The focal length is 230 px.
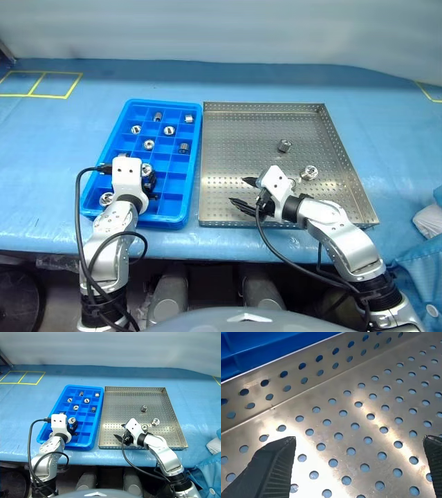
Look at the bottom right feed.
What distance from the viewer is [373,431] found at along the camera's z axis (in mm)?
180

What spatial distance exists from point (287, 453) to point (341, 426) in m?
0.097

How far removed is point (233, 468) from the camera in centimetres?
16.1

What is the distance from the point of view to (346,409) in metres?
0.192

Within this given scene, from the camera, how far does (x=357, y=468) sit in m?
0.163

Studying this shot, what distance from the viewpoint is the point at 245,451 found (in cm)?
17.0

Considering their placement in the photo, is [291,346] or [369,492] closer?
[369,492]

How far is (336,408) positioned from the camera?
19.3cm

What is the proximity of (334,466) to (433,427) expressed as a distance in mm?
84

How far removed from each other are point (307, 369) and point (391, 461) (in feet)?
0.312

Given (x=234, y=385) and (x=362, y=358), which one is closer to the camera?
(x=234, y=385)

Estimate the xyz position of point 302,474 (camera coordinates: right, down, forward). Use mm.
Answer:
(-20, 41, 160)

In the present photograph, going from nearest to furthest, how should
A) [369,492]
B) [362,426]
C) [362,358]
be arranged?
[369,492] → [362,426] → [362,358]

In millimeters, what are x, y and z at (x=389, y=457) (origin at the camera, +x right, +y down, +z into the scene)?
(42, 30, 168)

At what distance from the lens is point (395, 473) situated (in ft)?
0.528

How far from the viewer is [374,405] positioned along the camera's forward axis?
0.640ft

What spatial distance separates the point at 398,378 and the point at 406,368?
1.6 centimetres

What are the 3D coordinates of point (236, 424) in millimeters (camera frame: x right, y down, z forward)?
(-74, 7, 180)

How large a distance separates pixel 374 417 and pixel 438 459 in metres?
0.099

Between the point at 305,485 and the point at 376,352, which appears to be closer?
the point at 305,485

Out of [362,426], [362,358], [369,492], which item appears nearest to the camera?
[369,492]

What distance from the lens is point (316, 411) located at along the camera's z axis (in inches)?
7.56

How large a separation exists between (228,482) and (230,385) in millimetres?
64
